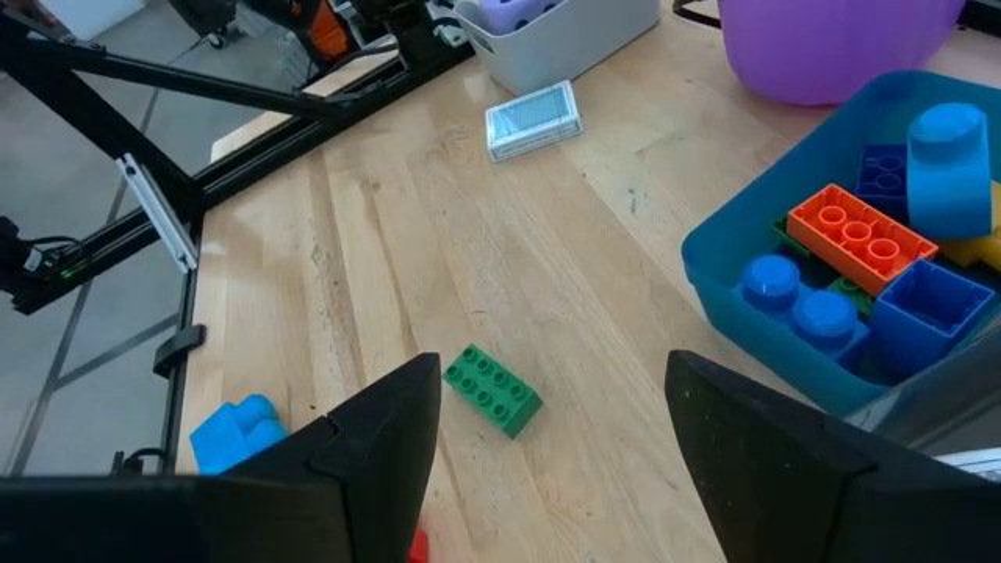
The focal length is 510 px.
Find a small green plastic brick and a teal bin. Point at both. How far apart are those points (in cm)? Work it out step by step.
Small green plastic brick: at (498, 393), depth ≈ 32.3 cm
Teal bin: at (870, 122), depth ≈ 31.2 cm
Gap in the image plane ≈ 28.9 cm
Depth gap = 32.3 - 31.2 = 1.1 cm
Straight-line distance = √(gap in the image plane² + depth gap²) = √(28.9² + 1.1²) = 28.9 cm
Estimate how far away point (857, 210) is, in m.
0.278
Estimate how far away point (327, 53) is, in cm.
245.4
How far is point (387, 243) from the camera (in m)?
0.484
